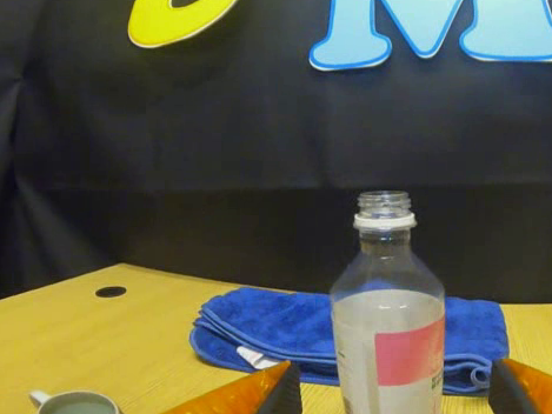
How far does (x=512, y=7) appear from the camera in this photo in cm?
35.6

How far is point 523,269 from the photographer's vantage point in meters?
0.394

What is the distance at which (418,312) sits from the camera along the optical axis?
0.147 meters

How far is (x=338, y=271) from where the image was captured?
1.690ft

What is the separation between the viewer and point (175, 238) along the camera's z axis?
2.133ft

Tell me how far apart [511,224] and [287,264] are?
0.319 meters

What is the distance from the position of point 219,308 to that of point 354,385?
266 millimetres

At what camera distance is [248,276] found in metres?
0.592

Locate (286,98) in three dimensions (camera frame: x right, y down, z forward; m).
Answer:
(0.008, -0.171, 0.511)

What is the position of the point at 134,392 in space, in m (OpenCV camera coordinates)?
(-0.148, 0.189, 0.299)

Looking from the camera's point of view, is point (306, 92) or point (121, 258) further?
point (121, 258)

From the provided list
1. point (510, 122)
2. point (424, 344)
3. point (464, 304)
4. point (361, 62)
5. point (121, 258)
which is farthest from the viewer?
point (121, 258)

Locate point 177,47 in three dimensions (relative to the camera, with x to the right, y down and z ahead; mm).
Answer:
(-192, -305, 594)

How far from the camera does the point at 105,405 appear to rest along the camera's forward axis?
201mm

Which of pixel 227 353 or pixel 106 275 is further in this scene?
pixel 106 275

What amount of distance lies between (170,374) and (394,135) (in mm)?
405

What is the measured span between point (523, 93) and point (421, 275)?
1.204ft

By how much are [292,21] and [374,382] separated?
20.75 inches

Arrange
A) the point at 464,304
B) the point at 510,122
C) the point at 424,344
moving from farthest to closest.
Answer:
the point at 510,122 > the point at 464,304 > the point at 424,344

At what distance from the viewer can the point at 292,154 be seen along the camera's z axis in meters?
0.518

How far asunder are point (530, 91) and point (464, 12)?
15.1cm

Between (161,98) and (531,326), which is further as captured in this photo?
(161,98)

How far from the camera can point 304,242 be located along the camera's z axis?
532 mm
